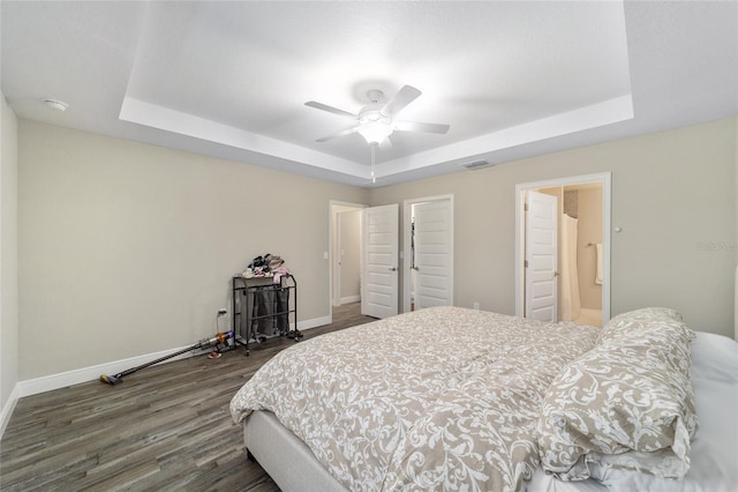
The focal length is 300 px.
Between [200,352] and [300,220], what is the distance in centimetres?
222

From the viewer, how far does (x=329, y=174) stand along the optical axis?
4.58 m

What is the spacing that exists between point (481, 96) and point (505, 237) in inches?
77.9

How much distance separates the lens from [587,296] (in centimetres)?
558

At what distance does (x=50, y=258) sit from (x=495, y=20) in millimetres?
4043

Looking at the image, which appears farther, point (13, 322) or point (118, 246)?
point (118, 246)

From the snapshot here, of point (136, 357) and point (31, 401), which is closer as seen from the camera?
point (31, 401)

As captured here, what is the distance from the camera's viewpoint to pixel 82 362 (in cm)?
288

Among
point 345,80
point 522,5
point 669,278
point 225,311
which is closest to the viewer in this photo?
point 522,5

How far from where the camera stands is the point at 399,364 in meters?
1.56

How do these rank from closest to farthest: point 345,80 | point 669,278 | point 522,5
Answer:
point 522,5
point 345,80
point 669,278

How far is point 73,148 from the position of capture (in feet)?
9.27

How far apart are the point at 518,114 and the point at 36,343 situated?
5.00m

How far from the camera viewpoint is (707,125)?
2.61 m

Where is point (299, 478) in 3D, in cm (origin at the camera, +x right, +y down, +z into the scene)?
(-33, 109, 139)

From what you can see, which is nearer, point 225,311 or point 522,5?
point 522,5

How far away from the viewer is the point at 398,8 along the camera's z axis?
1640 mm

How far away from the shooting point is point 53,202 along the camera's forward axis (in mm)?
2734

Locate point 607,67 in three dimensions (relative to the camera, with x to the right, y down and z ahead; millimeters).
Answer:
(1735, -1298, 2166)

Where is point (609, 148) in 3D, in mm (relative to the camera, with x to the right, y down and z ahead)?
(2536, -1028, 3135)

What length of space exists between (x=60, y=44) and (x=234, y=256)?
8.60ft

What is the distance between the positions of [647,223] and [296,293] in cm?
433

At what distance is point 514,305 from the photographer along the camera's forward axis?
152 inches
